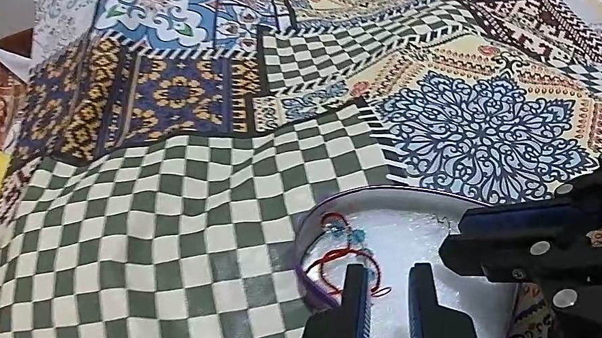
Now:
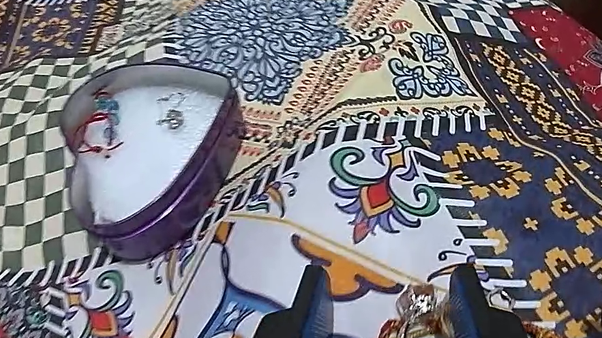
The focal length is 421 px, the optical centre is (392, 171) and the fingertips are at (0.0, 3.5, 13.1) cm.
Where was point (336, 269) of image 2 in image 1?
out of view
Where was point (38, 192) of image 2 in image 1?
[243, 332]
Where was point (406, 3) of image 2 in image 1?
out of view
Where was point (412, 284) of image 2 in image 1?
out of view
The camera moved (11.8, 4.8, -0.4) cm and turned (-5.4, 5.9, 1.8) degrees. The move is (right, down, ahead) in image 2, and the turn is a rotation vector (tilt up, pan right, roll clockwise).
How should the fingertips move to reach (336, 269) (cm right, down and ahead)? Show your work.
In image 1: out of view, so can't triangulate
Depth ≈ 14.8 cm
Right of the camera = (x - centre x) × depth / focal length = (336 - 392) × 14.8 / 421 = -2.0 cm
Down from the camera = (y - centre y) × depth / focal length = (269 - 171) × 14.8 / 421 = 3.4 cm
From the fingertips = (right, down, depth) - fingertips = (-2.0, 3.4, 14.8) - (0.0, 3.5, 13.1) = (-2.0, -0.1, 1.7) cm
Between the fingers? no
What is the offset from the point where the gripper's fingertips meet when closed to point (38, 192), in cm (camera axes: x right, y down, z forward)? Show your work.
In image 1: (243, 332)
Lens distortion: too large to triangulate
Depth ≈ 17.6 cm
Right of the camera ≈ -20.2 cm
Down from the camera ≈ 1.2 cm
From the fingertips = (right, down, depth) - fingertips = (-20.2, 1.2, 17.6) - (0.0, 3.5, 13.1) = (-20.2, -2.3, 4.5) cm
Between the fingers? no
